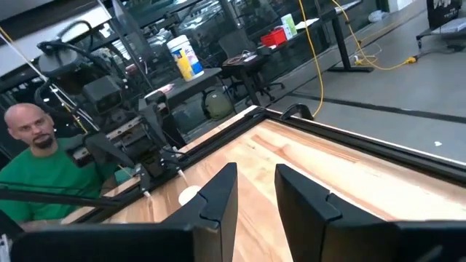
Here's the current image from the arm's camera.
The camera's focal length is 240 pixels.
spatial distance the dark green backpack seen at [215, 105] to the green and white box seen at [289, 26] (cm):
162
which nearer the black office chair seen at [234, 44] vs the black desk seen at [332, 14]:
black desk
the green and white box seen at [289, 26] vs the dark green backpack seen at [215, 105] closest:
green and white box
